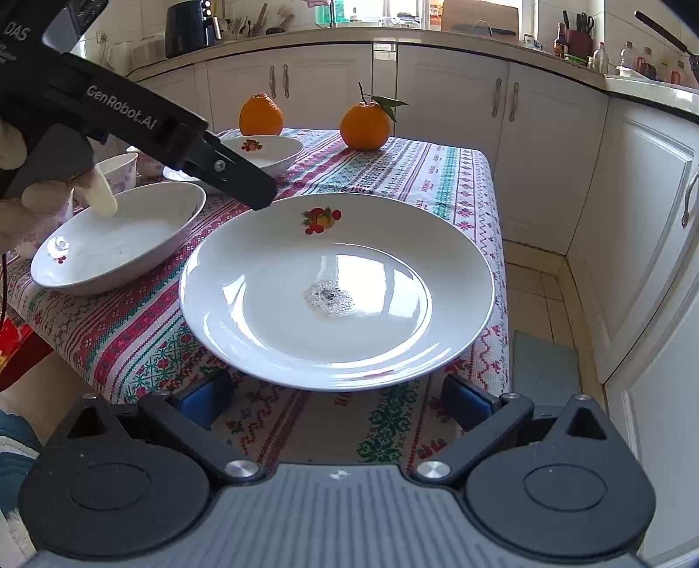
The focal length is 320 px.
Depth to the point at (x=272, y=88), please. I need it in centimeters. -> 108.1 cm
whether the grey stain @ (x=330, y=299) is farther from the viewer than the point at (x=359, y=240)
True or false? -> False
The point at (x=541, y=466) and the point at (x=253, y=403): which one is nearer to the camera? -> The point at (x=541, y=466)
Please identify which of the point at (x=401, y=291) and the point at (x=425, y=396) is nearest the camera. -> The point at (x=425, y=396)
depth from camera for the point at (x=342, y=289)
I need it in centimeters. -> 20.5 cm
